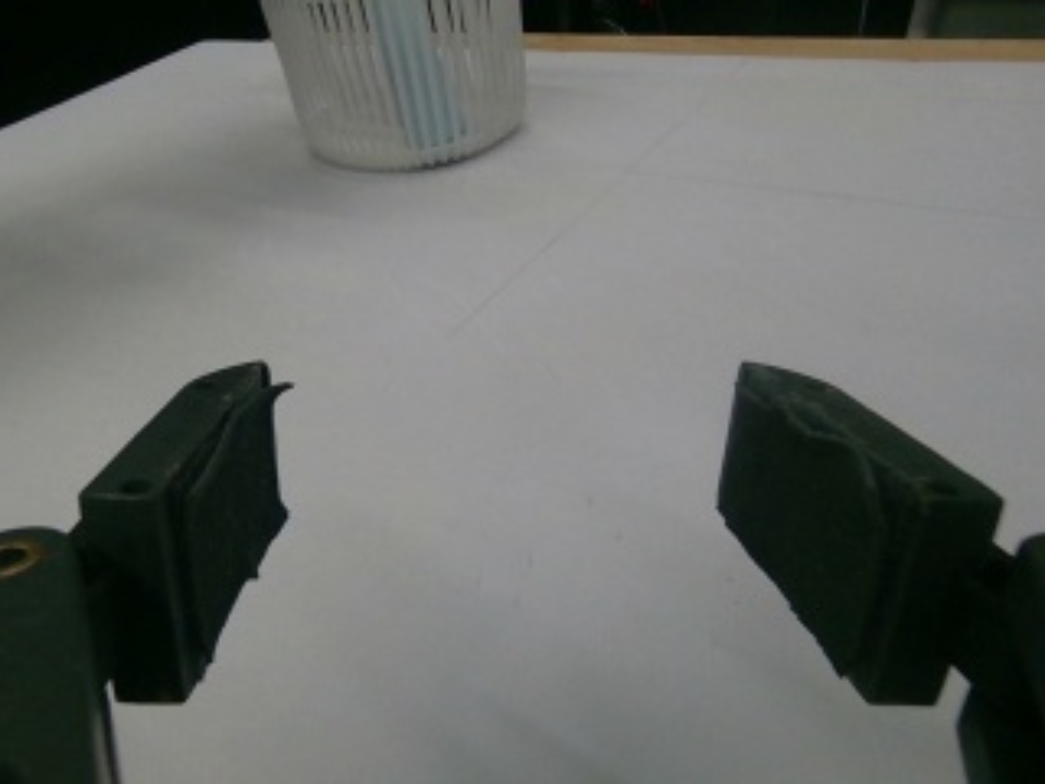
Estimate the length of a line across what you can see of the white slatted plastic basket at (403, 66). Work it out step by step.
True span ≈ 11.8 cm
Edges: (289, 84), (524, 84)
Span in the image = 524 - 289 = 235 px
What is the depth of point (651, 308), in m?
0.233
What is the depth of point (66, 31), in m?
0.725
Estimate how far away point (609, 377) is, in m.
0.212
